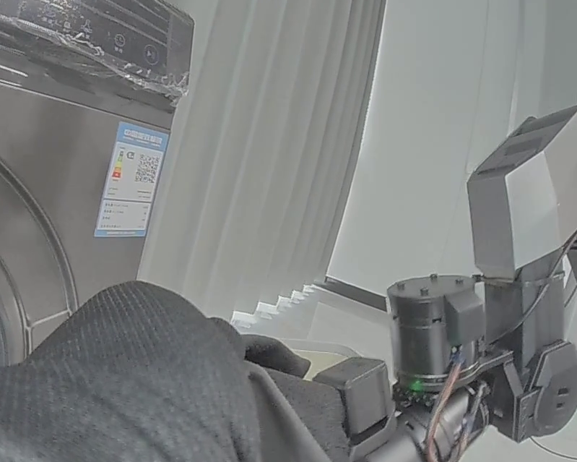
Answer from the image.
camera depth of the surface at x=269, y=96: 130.6 cm
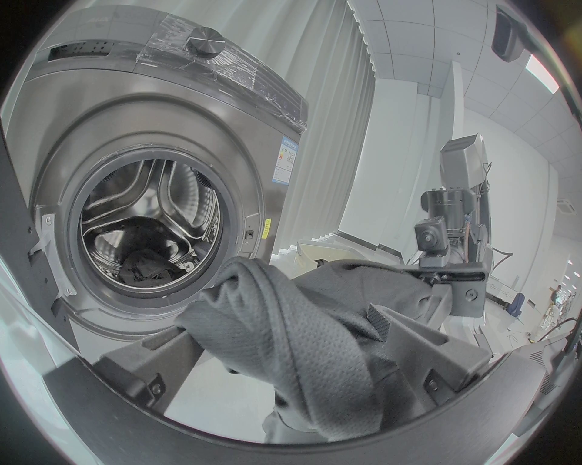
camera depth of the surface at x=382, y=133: 193.8 cm
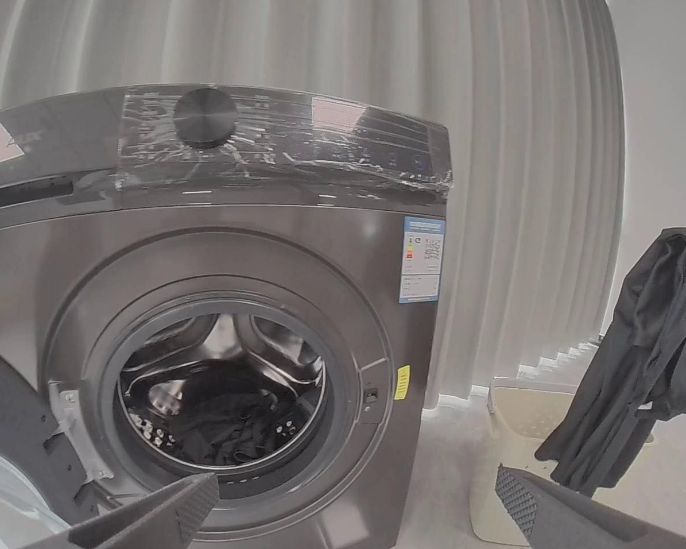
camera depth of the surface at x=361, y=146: 31.9 cm
